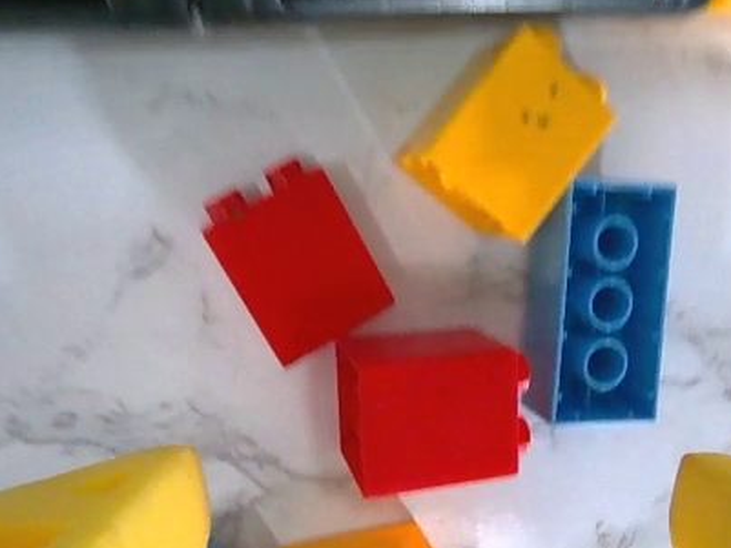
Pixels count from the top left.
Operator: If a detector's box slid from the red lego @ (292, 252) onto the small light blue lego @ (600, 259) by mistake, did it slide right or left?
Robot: Right.
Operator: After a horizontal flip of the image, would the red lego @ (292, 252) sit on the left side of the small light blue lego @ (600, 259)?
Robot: No.
